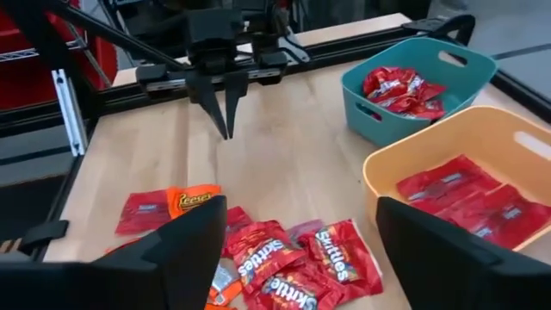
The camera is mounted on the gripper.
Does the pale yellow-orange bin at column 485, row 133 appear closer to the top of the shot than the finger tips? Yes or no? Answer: Yes.
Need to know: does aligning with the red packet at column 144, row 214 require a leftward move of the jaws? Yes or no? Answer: yes
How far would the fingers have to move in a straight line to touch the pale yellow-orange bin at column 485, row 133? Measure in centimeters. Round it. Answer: I'd put it at 35 centimeters.
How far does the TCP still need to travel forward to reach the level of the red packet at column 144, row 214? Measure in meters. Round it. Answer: Roughly 0.22 meters.
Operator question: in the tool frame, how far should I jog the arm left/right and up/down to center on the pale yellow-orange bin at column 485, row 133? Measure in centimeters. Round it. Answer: The gripper should go 25 centimeters right and 4 centimeters down.
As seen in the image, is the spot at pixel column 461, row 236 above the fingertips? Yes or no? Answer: No.
